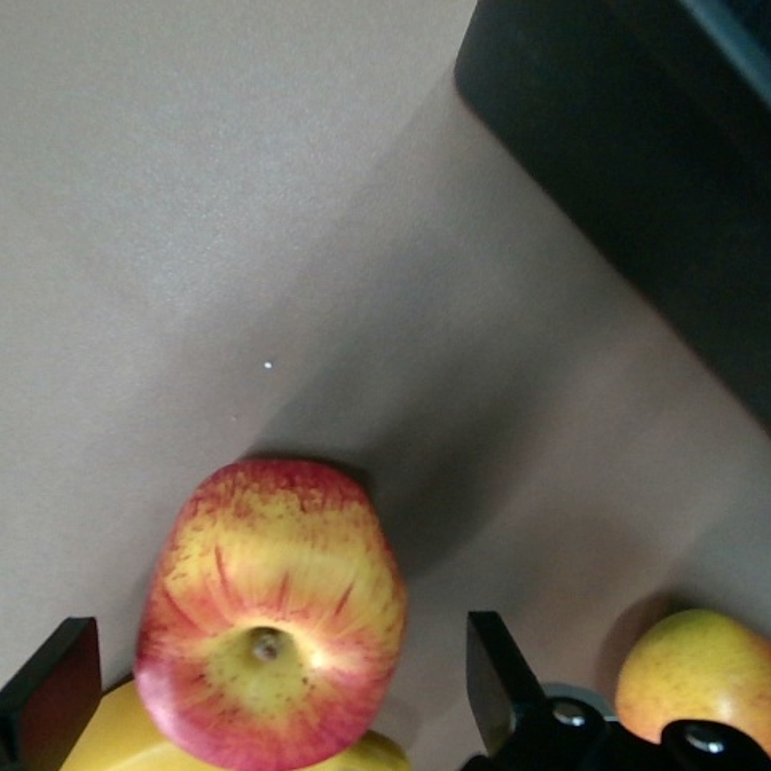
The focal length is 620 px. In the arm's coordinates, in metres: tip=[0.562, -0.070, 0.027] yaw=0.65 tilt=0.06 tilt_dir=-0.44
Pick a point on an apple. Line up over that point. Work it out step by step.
Apple: pixel (270, 580)
Spot straight below the gripper: (287, 627)
Gap right in the picture: about -0.003 m
Gap up in the picture: about 0.025 m
Picture right, in the arm's axes = (cos(yaw), sin(yaw)) = (cos(0.65), sin(0.65)) = (0.796, 0.605)
Picture up, in the arm's axes = (-sin(yaw), cos(yaw)) = (-0.605, 0.796)
Move = gap right * picture right + gap up * picture up = -0.003 * (0.796, 0.605) + 0.025 * (-0.605, 0.796) = (-0.018, 0.018) m
New position = tip + move = (0.562, -0.070) + (-0.018, 0.018) = (0.544, -0.052) m
Distance to move = sqrt((-0.018)^2 + 0.018^2) = 0.025 m
Already lined up (within 0.02 m)? 0.025 >= 0.02, so no
